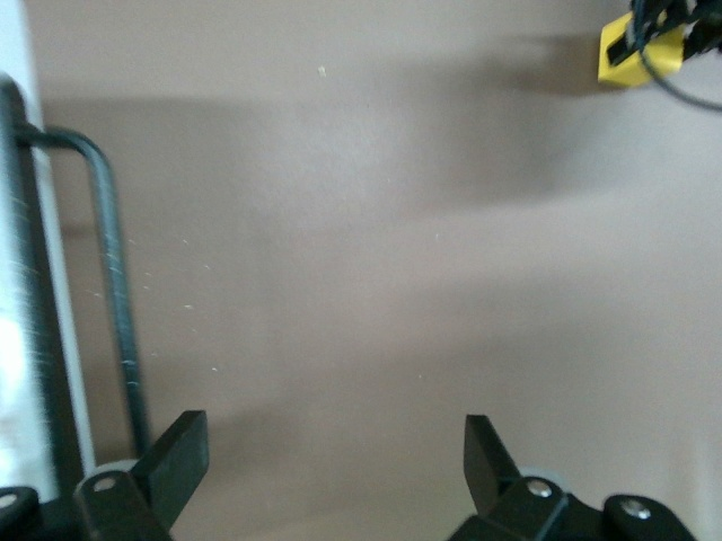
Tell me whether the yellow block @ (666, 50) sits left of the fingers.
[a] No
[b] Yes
a
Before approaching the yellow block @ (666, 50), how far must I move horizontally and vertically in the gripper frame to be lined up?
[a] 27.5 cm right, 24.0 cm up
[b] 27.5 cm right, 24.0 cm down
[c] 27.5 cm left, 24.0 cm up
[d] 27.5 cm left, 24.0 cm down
a
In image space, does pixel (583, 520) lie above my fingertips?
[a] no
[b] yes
a
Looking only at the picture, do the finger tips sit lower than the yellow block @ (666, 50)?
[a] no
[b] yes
b
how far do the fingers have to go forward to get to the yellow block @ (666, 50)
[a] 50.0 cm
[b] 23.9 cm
b
